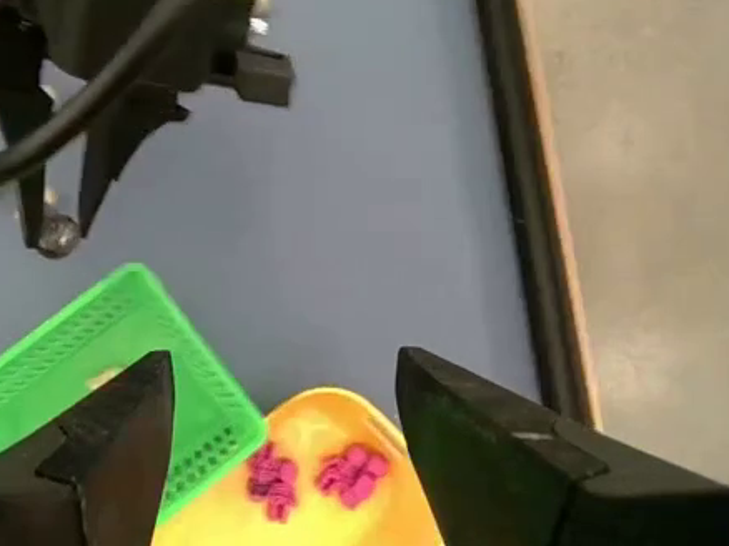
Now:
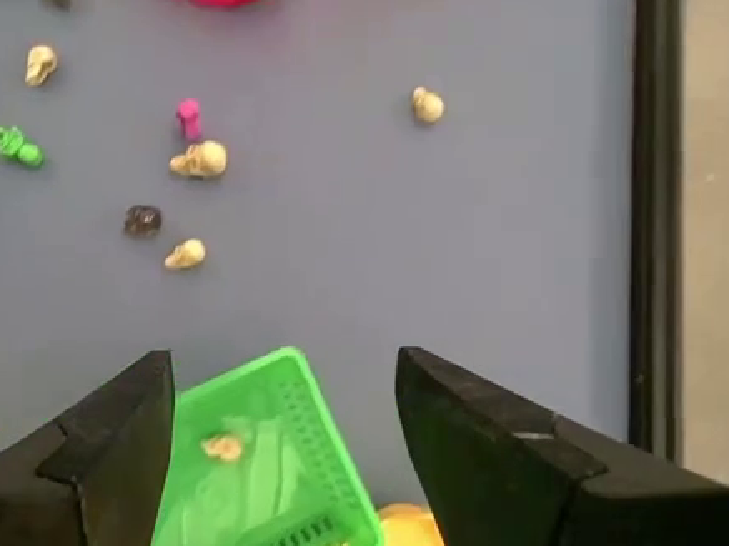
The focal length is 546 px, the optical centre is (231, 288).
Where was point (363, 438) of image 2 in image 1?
[252, 343]
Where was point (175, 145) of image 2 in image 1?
hidden
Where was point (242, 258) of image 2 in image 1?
hidden
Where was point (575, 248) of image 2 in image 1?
[430, 109]
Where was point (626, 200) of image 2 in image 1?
[473, 49]
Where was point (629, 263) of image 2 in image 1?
[488, 111]
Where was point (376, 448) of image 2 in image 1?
[268, 349]
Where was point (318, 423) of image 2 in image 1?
[180, 331]
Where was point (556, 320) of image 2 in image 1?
[425, 184]
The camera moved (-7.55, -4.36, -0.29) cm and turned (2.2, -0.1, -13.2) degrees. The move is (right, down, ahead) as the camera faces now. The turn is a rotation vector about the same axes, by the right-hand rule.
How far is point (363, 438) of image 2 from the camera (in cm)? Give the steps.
In image 1: (252, 343)
Lens distortion: small
With the camera's turn undone = (252, 343) rotated by (-2.2, 0.1, 13.2) degrees = (237, 368)
Shift in x = 237 - 363 = -126 px
Pixels from centre = 237 - 231 = 6 px
Depth = (focal length * move right - pixels from centre * move ahead) / shift = (546 * (-7.55) - 6 * (-0.29)) / (-126) = (-4122.3 - (-1.74)) / (-126) = -4120.56 / (-126) = 32.7 cm
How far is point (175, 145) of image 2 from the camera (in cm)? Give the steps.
In image 1: hidden, so can't triangulate
Depth by eye ~ 34.3 cm
